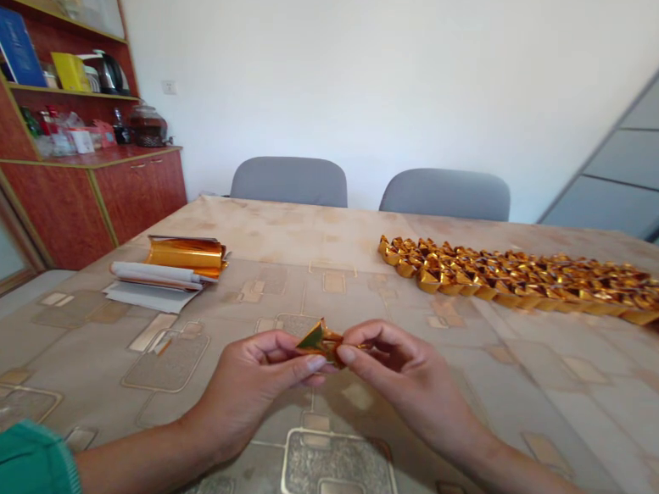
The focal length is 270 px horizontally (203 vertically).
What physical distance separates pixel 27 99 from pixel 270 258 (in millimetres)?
1465

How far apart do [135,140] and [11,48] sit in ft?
2.360

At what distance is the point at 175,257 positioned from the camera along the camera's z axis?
0.444 m

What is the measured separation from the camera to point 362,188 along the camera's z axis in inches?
63.29

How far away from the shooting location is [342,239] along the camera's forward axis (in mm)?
644

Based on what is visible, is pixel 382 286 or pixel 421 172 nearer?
pixel 382 286

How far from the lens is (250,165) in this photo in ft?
2.816

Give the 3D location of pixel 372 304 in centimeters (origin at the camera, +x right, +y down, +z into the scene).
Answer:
(6.3, 11.7, 44.6)

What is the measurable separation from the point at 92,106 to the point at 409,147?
1764mm

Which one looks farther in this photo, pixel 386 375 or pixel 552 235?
pixel 552 235

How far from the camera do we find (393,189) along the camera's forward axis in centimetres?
89.4

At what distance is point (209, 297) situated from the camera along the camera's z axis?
0.397 meters

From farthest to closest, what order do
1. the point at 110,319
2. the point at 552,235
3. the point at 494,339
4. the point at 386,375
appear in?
1. the point at 552,235
2. the point at 494,339
3. the point at 110,319
4. the point at 386,375

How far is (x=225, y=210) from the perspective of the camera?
2.357 feet

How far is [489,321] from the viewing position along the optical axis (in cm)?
45.8

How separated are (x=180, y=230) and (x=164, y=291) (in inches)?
9.94

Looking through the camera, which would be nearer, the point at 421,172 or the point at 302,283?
the point at 302,283

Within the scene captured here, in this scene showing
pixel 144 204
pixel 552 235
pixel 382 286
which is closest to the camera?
pixel 382 286

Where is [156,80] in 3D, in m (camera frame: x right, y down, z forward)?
(-1.008, -1.290, 1.302)

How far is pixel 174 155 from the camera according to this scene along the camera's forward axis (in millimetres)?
1551

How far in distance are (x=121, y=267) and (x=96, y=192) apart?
1021 millimetres

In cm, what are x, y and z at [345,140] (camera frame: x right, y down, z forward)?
(8.8, -80.8, 146.5)

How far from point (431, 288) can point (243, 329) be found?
1.051ft
